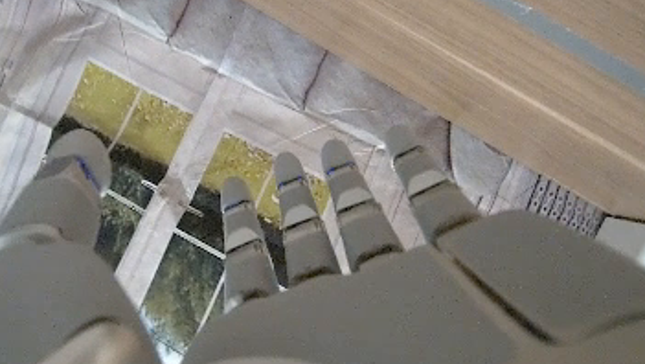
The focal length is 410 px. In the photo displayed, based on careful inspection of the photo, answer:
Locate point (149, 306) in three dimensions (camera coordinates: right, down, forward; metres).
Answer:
(-0.201, 0.132, 0.450)

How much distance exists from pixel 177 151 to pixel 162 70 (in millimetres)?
98

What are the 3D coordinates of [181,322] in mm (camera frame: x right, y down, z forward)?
(-163, 148, 451)

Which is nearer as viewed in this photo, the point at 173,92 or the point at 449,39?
the point at 449,39

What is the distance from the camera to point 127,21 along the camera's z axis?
487mm

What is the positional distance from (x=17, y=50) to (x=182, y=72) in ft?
0.758

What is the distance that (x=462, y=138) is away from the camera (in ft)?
1.812

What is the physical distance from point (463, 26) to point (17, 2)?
546 millimetres

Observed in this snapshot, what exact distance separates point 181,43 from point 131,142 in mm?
131

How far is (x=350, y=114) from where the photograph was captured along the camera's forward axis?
20.18 inches

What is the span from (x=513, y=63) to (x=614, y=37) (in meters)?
0.082

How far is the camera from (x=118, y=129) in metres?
0.478

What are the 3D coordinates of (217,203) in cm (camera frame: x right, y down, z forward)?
(-12.6, 2.3, 47.2)

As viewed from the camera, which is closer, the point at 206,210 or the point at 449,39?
the point at 449,39

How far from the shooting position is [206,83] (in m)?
0.493

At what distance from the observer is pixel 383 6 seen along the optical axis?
0.339m

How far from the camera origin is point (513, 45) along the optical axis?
30.1 cm

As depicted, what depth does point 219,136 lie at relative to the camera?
0.487 m

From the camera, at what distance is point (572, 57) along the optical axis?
0.927 ft

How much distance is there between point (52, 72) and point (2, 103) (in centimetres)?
7.7
